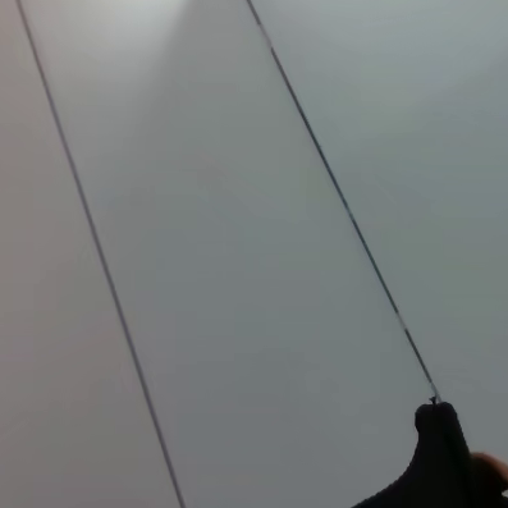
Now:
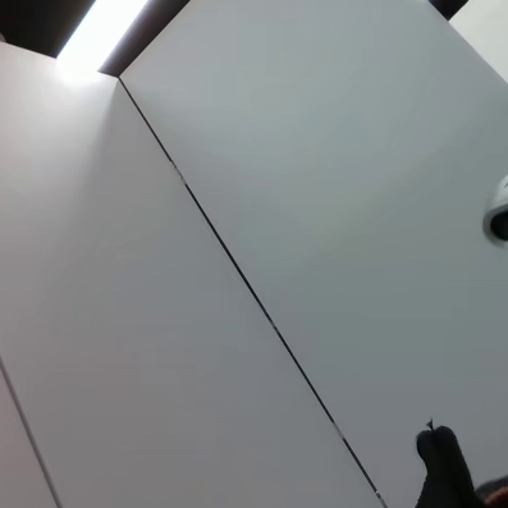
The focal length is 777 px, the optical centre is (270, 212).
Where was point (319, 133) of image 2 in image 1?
[413, 6]
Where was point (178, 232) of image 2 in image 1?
[260, 95]
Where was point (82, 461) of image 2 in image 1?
[151, 291]
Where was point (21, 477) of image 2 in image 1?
[95, 296]
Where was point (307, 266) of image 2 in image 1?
[384, 142]
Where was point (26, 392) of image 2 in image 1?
[104, 223]
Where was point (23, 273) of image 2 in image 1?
[109, 114]
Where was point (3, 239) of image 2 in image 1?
[92, 80]
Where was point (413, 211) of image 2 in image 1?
[500, 96]
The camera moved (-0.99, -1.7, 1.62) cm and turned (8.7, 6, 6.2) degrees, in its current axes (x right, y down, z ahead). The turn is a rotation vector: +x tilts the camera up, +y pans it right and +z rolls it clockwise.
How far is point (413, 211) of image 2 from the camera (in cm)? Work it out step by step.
Match in image 1: (500, 96)
Lens distortion: small
Without the rotation = (500, 96) rotated by (-8.7, -6, -6.2) degrees = (405, 197)
Disparity in y = 197 − 211 = -14 px
Pixels from centre = 197 − 212 = -15 px
Depth = (focal length × move down − pixels from centre × move ahead) / disparity = (777 × (-1.7) − (-15) × 1.62) / (-14) = (-1320.9 − (-24.3)) / (-14) = -1296.6 / (-14) = 92.6 cm
